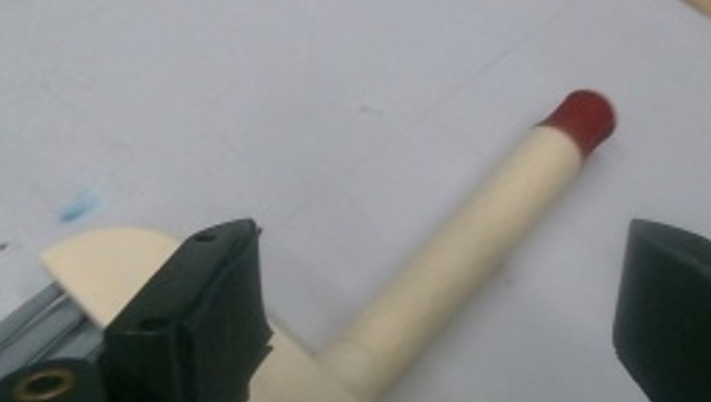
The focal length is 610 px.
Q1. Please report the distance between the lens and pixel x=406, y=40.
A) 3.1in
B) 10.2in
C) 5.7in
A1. B) 10.2in

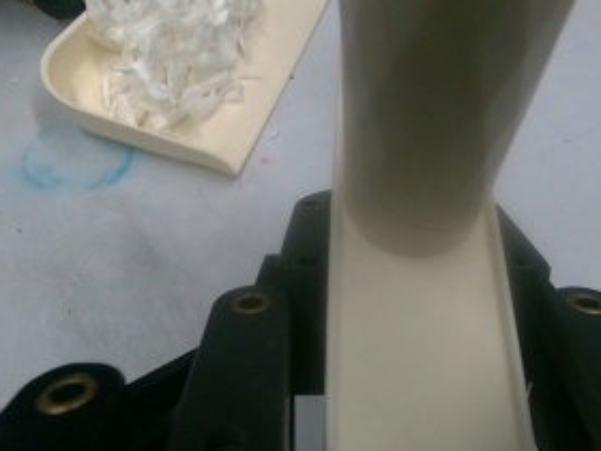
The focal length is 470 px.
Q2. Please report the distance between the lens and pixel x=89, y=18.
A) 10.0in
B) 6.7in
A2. A) 10.0in

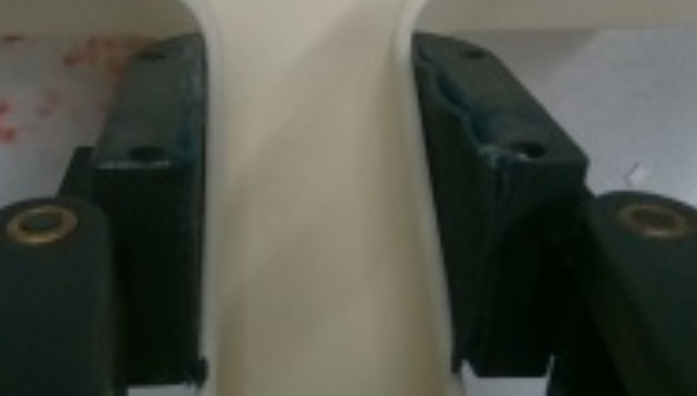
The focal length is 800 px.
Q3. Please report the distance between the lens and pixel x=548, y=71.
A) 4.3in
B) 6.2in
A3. B) 6.2in

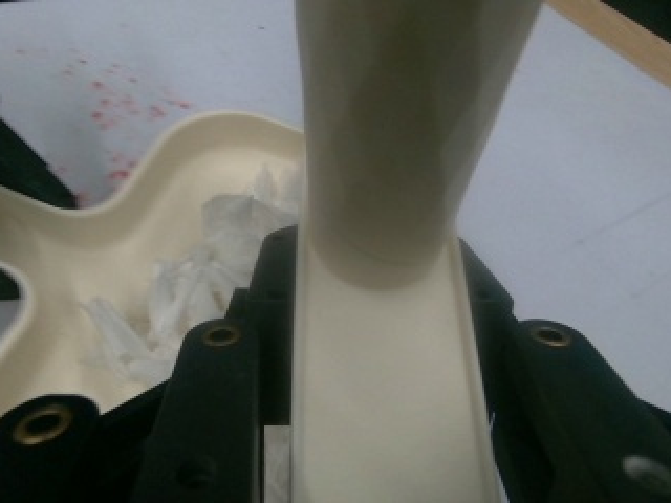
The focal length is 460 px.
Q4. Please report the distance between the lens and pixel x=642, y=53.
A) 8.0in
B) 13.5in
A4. B) 13.5in

